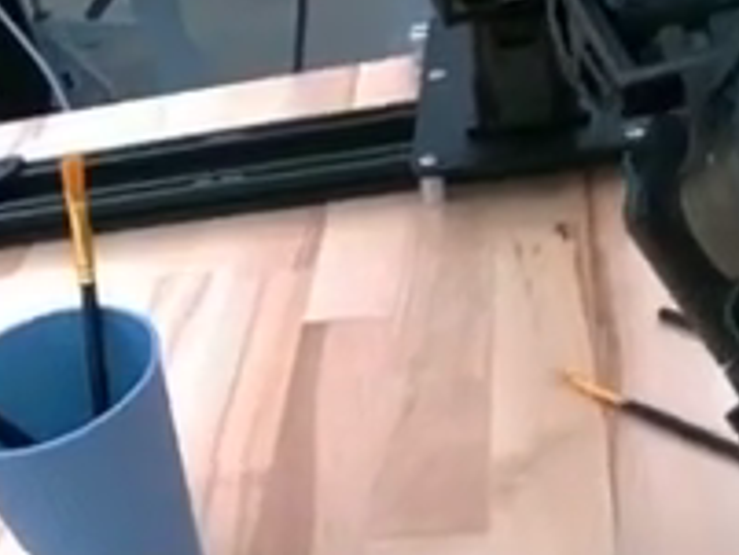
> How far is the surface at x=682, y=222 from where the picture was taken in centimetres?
32.7
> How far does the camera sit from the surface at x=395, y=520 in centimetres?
45.9
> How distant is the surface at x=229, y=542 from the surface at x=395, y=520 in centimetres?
6.7
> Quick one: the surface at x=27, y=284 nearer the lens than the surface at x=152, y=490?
No
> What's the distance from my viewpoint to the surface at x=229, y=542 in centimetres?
46.6
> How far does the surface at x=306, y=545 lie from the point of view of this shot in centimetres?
45.6
